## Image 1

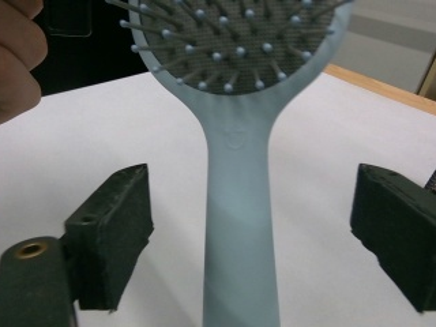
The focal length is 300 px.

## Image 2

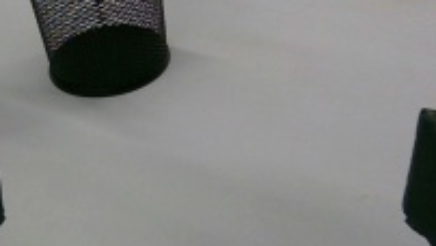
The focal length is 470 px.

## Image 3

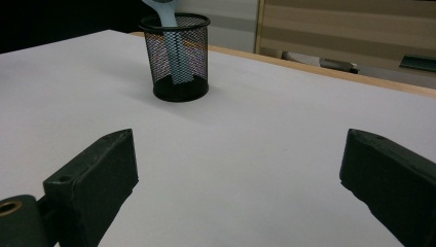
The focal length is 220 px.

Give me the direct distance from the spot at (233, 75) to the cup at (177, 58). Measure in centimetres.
13.4

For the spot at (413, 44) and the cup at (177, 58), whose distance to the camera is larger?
spot at (413, 44)

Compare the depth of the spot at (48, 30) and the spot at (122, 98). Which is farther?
spot at (48, 30)

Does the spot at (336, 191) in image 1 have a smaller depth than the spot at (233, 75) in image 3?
yes

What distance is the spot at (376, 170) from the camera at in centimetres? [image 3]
7.5

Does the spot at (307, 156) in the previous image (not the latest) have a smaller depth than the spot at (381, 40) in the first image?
yes

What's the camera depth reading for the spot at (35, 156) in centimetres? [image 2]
24.7

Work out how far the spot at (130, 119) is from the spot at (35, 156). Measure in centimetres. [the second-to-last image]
5.7

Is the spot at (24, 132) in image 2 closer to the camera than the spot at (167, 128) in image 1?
yes

